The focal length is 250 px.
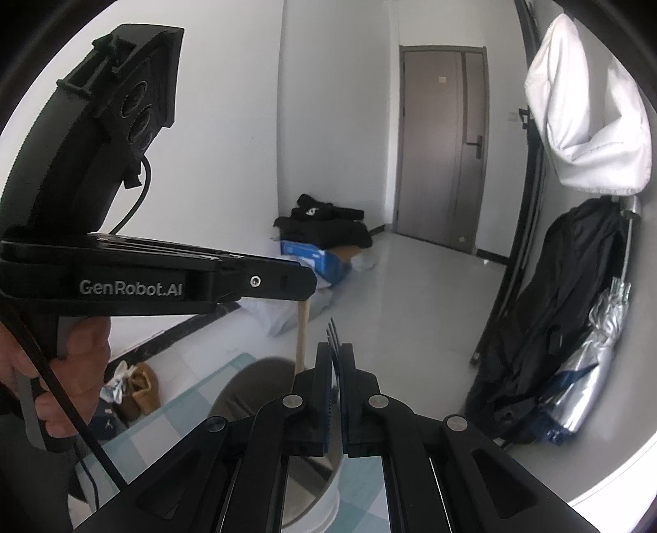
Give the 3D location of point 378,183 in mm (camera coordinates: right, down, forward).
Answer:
(402, -938, 2198)

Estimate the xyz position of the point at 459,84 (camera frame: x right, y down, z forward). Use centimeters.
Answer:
(109.1, -177.1, 150.2)

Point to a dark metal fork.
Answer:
[333, 330]

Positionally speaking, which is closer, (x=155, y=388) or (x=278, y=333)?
(x=155, y=388)

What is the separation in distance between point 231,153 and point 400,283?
121.3 centimetres

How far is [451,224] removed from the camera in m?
2.147

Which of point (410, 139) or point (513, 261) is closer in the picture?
point (513, 261)

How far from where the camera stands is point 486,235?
6.438 ft

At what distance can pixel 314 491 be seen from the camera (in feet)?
0.398

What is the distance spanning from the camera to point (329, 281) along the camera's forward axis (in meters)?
1.386

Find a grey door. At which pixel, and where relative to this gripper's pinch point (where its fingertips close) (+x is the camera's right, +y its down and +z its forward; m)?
(443, 143), offset (0.967, -1.306, 1.733)

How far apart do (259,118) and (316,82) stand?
54.2cm

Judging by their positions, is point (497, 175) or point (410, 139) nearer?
point (497, 175)

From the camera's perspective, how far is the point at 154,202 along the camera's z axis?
0.763 m

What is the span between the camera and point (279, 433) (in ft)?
0.204

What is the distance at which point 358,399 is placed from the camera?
8.2cm

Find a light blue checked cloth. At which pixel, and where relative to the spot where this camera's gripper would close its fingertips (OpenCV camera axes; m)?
(184, 406), offset (-0.223, 0.142, 0.166)

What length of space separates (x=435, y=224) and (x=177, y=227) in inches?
84.08

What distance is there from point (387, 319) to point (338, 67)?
168.7 centimetres

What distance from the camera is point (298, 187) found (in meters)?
1.425
